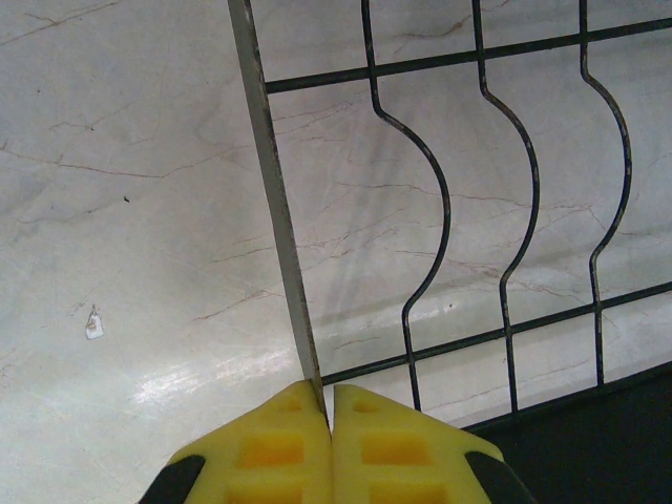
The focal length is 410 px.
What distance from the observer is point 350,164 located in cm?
14.3

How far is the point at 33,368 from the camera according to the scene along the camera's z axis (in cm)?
13.5

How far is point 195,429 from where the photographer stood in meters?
0.15

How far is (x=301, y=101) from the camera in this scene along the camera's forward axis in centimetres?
13.5

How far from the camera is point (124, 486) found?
0.489 feet

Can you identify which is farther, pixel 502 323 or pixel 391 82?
pixel 502 323

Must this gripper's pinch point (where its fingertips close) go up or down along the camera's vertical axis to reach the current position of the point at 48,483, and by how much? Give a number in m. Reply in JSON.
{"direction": "down", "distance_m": 0.046}

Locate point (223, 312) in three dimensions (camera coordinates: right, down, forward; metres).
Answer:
(-0.037, 0.021, 0.144)

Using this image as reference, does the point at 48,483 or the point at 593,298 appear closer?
the point at 48,483

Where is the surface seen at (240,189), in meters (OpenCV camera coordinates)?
(-0.030, -0.021, 0.137)

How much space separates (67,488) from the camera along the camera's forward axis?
145mm

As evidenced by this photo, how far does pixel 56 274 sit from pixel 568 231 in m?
0.19

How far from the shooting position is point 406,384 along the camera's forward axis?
0.540 feet

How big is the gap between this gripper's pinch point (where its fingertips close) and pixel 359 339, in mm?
65

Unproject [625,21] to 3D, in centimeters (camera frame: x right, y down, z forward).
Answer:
(11.0, -8.7, 15.3)

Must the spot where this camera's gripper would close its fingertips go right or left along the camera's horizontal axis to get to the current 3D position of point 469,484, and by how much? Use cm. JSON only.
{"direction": "right", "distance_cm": 1.8}

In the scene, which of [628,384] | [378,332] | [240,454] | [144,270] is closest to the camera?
[240,454]

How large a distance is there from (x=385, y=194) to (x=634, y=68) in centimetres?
11.0

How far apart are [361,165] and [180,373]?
0.10 metres

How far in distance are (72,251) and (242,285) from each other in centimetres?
5.4

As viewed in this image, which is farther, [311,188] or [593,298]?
[593,298]

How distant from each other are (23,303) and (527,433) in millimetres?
197

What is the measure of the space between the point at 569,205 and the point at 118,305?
0.17 meters

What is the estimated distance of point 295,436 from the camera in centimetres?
7.0

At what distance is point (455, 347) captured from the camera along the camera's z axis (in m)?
0.17

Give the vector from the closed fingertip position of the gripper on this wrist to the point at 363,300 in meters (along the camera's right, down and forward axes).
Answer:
(0.012, -0.018, 0.061)

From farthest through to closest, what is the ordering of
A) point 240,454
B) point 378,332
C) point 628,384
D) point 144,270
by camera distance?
point 628,384
point 378,332
point 144,270
point 240,454
